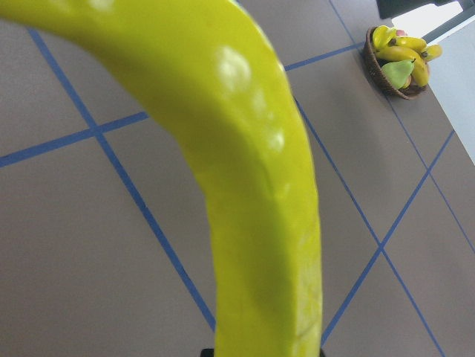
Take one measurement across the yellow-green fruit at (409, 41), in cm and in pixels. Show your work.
Physical span: about 9.6 cm
Opposite edges: (393, 38), (426, 46)
Span in the image = sqrt((426 - 393)^2 + (46 - 38)^2) = 34 px
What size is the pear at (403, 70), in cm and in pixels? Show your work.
Physical span: about 7.2 cm
Opposite edges: (388, 78), (414, 65)
Span in the image = sqrt((414 - 388)^2 + (78 - 65)^2) = 29 px
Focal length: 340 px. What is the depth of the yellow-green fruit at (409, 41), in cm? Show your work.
Distance = focal length * physical span / span in the image = 340 * 9.6 / 34 = 96.0 cm
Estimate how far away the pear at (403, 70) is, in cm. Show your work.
Distance = focal length * physical span / span in the image = 340 * 7.2 / 29 = 84.4 cm
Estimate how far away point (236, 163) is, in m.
0.11
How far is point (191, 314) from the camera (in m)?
0.39
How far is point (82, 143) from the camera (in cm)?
38.1
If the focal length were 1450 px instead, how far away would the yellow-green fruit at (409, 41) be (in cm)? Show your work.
Distance = focal length * physical span / span in the image = 1450 * 9.6 / 34 = 409.4 cm
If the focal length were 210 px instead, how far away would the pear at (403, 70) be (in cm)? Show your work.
Distance = focal length * physical span / span in the image = 210 * 7.2 / 29 = 52.1 cm
